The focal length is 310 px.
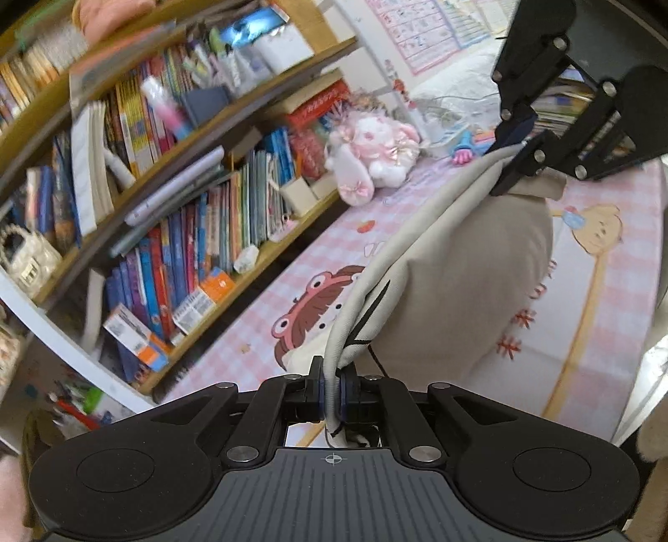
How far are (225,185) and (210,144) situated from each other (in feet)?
0.34

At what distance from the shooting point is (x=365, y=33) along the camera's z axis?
57.1 cm

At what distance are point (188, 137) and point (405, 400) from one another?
56.8 centimetres

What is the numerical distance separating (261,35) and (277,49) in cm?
4.9

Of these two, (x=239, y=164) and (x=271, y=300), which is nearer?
(x=271, y=300)

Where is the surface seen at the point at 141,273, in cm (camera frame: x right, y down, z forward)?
(-39.2, -2.8, 54.5)

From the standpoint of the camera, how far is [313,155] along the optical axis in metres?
0.68

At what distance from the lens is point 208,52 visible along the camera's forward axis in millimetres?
429

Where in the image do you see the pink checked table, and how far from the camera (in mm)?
(593, 292), 232 mm

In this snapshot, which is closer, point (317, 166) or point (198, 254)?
point (198, 254)

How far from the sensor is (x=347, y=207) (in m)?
0.70

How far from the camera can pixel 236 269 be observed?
620 mm

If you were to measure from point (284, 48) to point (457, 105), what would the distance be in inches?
15.39

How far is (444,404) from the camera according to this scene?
78 millimetres

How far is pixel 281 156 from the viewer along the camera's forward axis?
2.171 feet

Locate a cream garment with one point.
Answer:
(459,267)

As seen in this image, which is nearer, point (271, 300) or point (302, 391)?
point (302, 391)

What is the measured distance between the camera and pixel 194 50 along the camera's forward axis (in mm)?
429

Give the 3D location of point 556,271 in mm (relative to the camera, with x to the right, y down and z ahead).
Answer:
(238, -17, 275)
